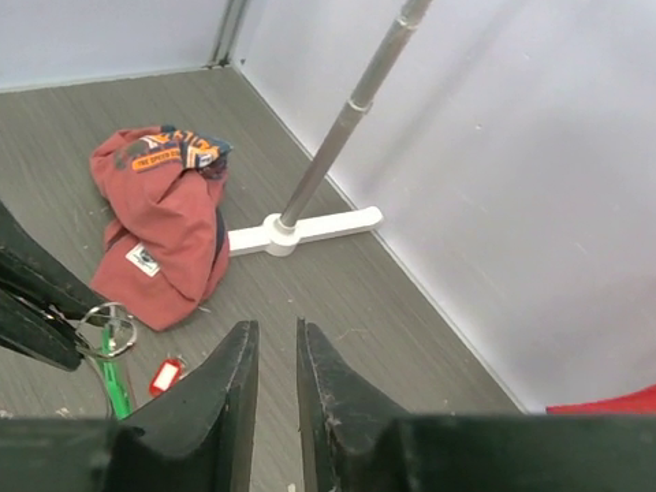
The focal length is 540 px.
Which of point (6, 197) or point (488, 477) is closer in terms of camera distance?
point (488, 477)

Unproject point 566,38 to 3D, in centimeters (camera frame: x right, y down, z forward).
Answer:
(26.3, -22.9, 62.3)

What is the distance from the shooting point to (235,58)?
40.24 inches

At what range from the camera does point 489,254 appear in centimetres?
76.5

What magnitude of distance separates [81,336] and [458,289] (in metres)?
0.72

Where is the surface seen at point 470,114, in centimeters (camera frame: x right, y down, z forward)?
(18.6, -17.2, 72.6)

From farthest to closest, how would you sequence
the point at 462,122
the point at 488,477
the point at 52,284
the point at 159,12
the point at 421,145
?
the point at 159,12, the point at 421,145, the point at 462,122, the point at 52,284, the point at 488,477

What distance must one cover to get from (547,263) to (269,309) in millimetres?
361

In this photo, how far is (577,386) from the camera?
2.382 feet

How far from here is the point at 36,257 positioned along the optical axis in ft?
0.44

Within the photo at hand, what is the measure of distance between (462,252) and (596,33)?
0.32 metres

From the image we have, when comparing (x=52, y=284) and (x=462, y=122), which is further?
(x=462, y=122)

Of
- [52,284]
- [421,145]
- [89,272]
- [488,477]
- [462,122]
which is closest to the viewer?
[488,477]

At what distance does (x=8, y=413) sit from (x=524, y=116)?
661mm

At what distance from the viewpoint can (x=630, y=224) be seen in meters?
0.63

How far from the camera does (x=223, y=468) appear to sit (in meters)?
0.07

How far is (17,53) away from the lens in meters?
0.77

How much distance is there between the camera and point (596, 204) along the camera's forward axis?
650mm

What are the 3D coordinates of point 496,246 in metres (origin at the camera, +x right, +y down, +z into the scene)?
(0.229, 0.002, 0.753)

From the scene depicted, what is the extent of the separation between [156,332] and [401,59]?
50.2 cm

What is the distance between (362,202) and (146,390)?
480 millimetres

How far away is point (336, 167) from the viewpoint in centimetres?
91.8
